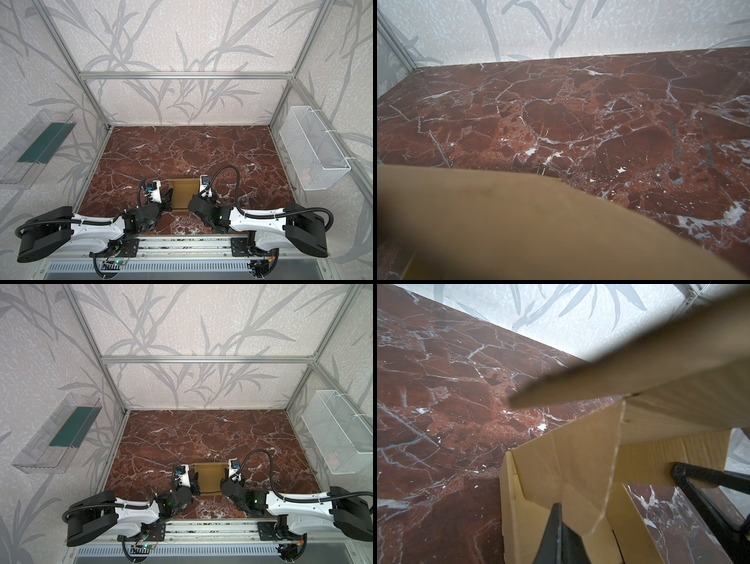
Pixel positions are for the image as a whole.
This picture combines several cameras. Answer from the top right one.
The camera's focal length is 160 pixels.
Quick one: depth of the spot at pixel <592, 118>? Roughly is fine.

341 mm.

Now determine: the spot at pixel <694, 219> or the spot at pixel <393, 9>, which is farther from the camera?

The spot at pixel <393, 9>.

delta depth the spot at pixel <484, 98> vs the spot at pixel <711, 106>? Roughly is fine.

56 mm.

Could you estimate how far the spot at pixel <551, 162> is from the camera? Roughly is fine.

274 mm.

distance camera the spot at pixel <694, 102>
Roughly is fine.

362 mm.

